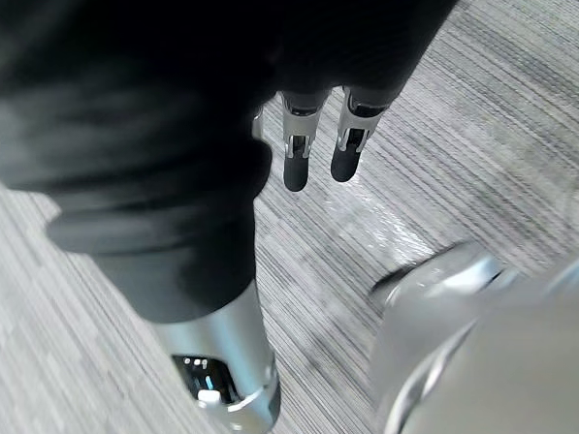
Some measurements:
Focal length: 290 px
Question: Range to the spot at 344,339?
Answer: 52.7 centimeters

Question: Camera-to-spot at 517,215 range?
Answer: 50.6 centimeters

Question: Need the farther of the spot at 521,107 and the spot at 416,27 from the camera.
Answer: The spot at 521,107

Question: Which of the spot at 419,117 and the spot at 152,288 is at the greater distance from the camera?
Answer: The spot at 419,117

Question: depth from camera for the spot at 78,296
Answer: 76.1 centimeters

